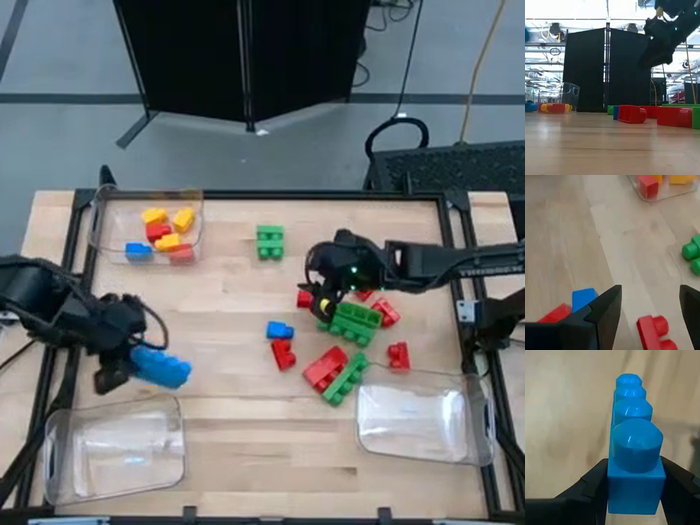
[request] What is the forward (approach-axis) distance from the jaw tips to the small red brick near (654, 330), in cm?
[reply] 6.3
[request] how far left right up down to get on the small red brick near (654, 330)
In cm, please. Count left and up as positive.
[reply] [-1.3, -9.7]
